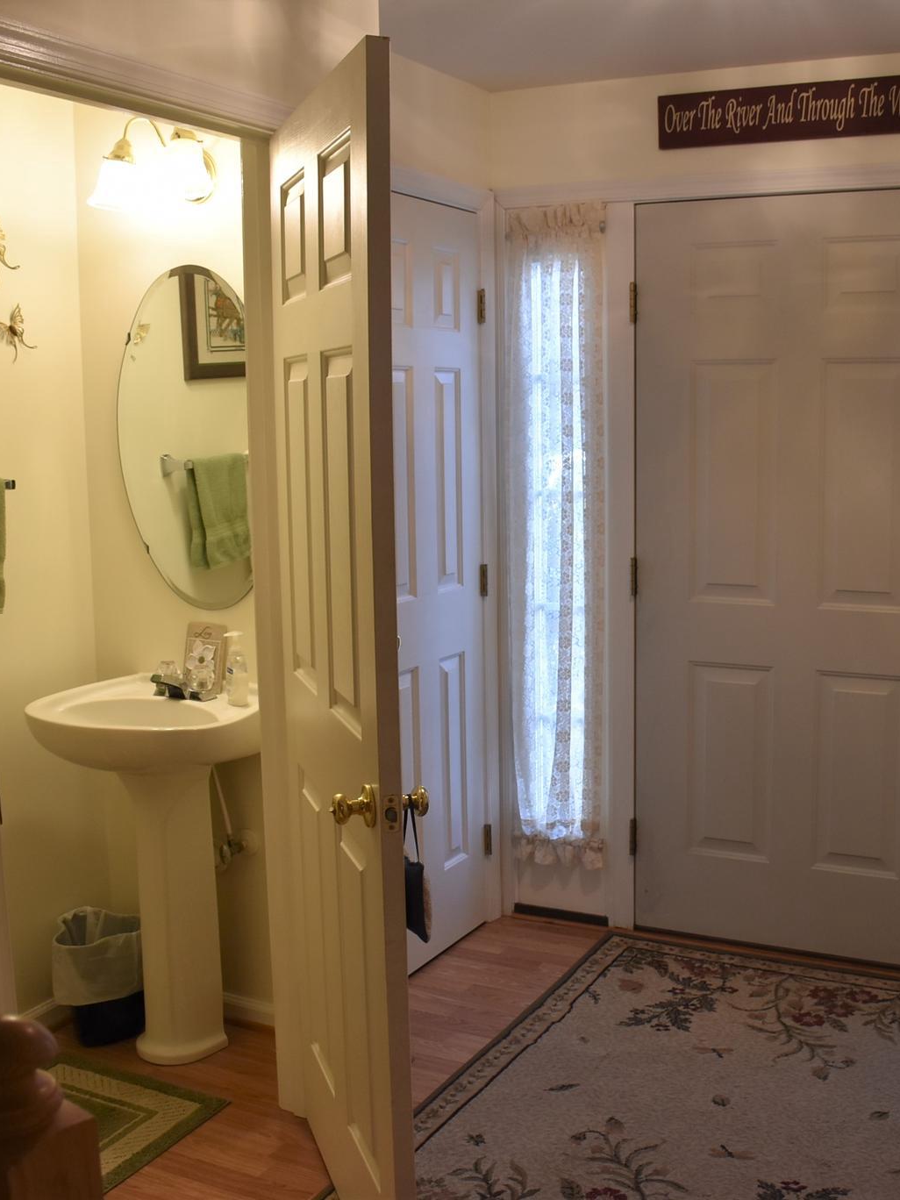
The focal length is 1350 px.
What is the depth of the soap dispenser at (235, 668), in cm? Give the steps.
Endpoints: (237, 630), (237, 706)
Actual size ≈ 17.3 cm
Size in the image = 706 − 630 = 76 px
Distance = focal length × actual size / size in the image = 1350 × 17.3 / 76 = 307.3 cm
